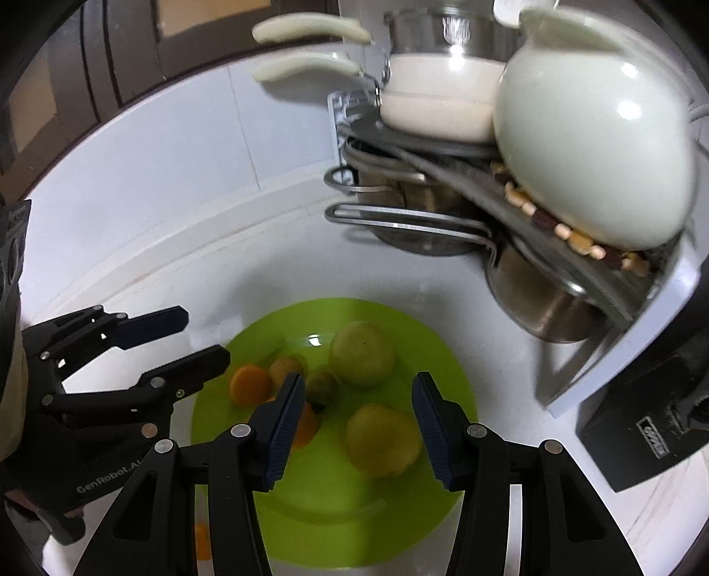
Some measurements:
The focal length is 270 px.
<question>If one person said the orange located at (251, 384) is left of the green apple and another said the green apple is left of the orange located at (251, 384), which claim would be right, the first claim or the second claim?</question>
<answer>the first claim</answer>
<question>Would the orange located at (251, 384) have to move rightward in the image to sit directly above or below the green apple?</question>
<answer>yes</answer>
